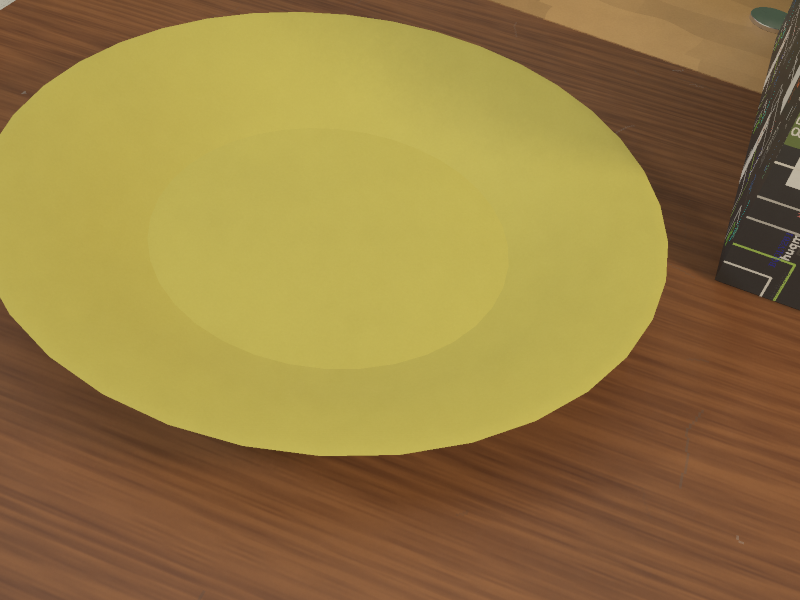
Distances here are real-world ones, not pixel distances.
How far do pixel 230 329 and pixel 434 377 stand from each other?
50mm

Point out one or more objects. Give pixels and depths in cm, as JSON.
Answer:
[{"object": "coin", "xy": [767, 18], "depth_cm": 37.0}]

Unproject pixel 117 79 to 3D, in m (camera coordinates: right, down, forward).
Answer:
(-0.080, -0.063, 0.255)

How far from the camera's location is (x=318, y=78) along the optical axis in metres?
0.281

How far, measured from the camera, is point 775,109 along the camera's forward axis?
0.265 m

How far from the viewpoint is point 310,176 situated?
258 mm

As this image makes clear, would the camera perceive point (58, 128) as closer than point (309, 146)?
Yes

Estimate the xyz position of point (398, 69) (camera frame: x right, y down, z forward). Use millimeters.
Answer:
(0, -73, 284)

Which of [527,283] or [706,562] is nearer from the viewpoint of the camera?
[706,562]

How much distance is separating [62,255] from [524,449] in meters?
0.116

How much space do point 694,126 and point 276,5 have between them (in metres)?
0.158

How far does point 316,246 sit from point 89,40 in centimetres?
12.8

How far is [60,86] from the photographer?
9.59 inches

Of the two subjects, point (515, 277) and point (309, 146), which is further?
point (309, 146)

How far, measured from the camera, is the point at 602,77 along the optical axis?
32.6 cm

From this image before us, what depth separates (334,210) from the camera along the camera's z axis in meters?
0.249

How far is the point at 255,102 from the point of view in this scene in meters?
0.273

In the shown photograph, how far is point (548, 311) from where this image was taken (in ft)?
0.726
